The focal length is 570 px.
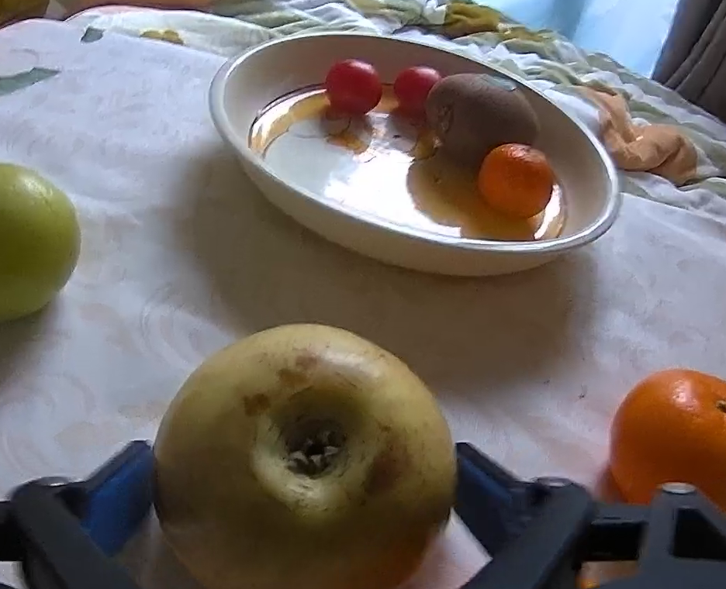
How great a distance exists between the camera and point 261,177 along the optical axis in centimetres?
20.6

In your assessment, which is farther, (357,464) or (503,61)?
(503,61)

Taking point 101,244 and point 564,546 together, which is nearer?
point 564,546

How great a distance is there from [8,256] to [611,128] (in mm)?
786

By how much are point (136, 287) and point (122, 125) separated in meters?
0.115

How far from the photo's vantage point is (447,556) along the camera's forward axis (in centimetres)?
14.7

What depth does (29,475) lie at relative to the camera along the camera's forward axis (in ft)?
0.447

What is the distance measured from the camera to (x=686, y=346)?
23.1 cm

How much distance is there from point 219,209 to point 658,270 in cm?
21.2

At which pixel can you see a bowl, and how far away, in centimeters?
(583, 241), 20.9 centimeters

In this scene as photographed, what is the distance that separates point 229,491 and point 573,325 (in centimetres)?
17.1

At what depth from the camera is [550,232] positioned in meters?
0.249

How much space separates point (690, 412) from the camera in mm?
151

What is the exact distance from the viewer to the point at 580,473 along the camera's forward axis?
17.5 centimetres

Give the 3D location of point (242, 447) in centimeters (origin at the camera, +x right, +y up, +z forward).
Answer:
(-2.0, -2.6, 9.5)

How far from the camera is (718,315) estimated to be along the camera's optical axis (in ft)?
0.831

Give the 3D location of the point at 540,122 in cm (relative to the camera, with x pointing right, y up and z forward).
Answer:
(9.9, 9.5, 30.0)

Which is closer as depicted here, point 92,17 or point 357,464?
point 357,464
